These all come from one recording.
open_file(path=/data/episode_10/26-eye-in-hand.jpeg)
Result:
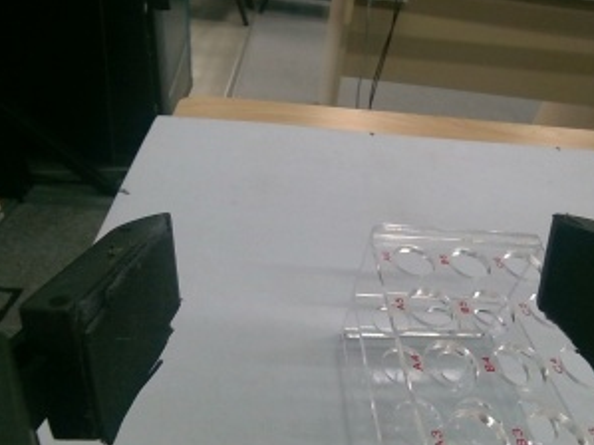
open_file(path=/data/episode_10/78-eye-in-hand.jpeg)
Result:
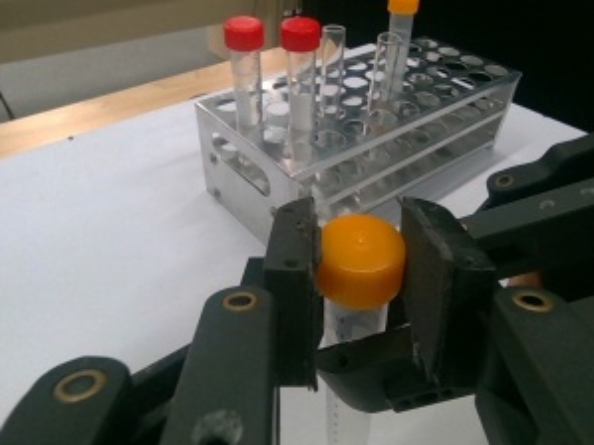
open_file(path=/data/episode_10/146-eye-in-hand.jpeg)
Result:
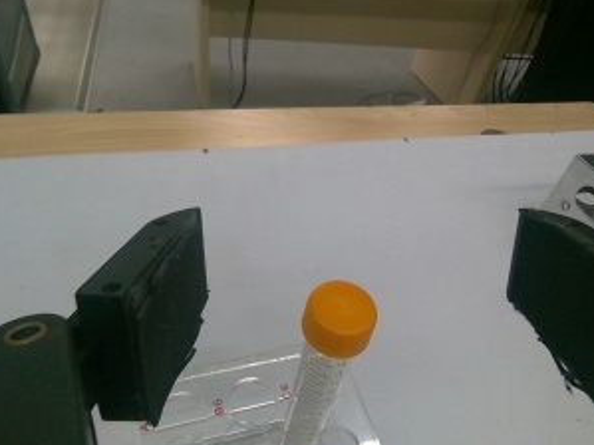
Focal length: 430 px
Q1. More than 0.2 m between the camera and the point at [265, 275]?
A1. Yes

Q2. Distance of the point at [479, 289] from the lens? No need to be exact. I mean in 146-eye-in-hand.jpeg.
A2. Roughly 0.30 m

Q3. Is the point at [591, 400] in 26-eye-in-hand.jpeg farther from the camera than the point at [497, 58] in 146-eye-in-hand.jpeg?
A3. No

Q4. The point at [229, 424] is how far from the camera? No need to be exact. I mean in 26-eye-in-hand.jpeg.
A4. Roughly 0.18 m

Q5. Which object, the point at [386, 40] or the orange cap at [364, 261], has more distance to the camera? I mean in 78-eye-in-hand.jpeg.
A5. The point at [386, 40]

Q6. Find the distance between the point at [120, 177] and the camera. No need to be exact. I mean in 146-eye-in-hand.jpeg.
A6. Roughly 0.34 m

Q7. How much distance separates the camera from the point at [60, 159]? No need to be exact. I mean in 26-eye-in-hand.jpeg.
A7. Roughly 1.31 m

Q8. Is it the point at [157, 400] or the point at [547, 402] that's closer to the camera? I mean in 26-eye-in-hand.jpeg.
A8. The point at [547, 402]

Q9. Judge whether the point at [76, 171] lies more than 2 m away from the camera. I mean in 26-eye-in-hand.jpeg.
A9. No

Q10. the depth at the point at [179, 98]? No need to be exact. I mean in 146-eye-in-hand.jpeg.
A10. Roughly 1.79 m

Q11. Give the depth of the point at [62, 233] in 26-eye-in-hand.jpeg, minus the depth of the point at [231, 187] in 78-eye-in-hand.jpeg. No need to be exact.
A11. 0.95 m

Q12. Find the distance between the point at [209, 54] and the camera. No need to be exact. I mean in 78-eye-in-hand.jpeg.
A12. Roughly 2.26 m

